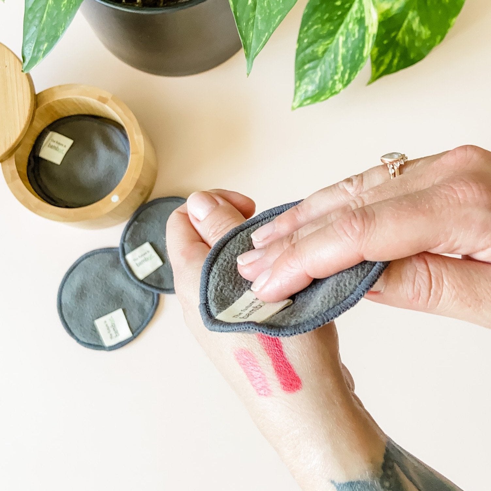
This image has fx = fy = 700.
1. What does the gray reusable facial round located at x=304, y=301 measure across, in millimeters? Just the number.
70
